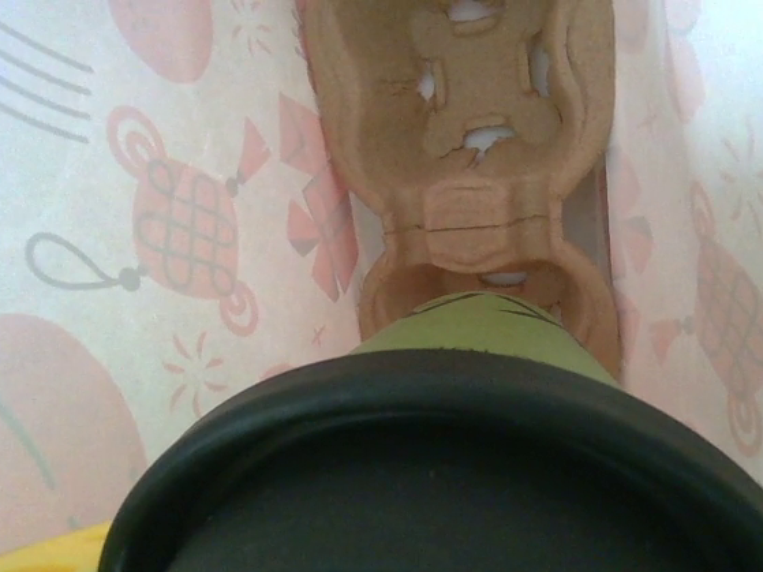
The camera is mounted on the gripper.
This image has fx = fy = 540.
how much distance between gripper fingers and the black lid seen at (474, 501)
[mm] Roughly 45 millimetres.
